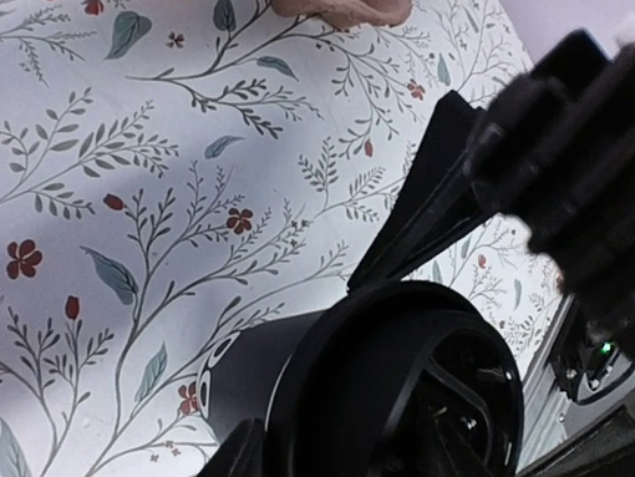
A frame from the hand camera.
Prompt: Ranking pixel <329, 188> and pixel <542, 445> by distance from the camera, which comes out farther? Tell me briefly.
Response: Pixel <542, 445> is deeper.

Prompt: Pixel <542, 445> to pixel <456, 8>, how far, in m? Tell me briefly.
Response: It comes to 0.437 metres.

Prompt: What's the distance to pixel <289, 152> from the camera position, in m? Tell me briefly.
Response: It's 0.230 metres away.

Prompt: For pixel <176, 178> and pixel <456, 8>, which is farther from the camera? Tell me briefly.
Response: I think pixel <456, 8>.

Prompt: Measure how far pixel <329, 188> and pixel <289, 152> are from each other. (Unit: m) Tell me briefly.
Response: That's roughly 0.031 metres.

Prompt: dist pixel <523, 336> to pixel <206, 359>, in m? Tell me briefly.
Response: Best guess: 0.276 metres.

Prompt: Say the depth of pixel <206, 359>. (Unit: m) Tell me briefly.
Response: About 0.186 metres from the camera.

